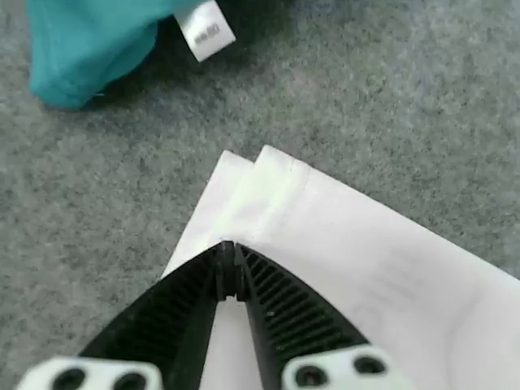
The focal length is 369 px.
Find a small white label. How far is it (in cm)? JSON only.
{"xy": [202, 32], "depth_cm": 11.1}
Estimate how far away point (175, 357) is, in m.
0.08
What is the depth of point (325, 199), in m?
0.14
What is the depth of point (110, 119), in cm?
13.9
